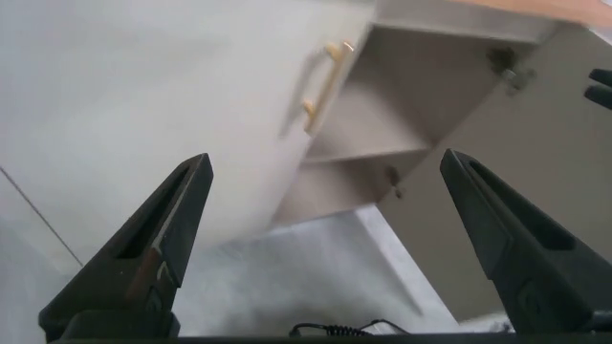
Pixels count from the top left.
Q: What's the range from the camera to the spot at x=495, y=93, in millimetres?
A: Estimated at 623 millimetres.
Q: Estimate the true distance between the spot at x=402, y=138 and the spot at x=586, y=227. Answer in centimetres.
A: roughly 38.5 centimetres
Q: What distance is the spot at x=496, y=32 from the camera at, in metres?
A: The camera is 0.463 metres from the spot at x=496, y=32.
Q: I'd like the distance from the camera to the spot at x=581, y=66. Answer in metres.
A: Roughly 0.498 metres from the viewpoint.
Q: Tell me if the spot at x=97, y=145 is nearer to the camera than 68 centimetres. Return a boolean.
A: true
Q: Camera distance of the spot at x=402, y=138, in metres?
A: 0.755 metres or so.
